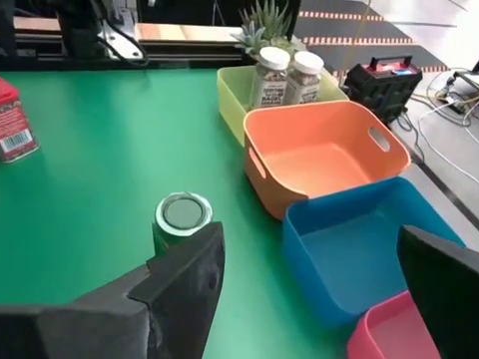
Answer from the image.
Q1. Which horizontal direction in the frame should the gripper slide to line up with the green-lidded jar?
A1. left

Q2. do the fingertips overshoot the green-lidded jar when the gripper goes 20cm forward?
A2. yes

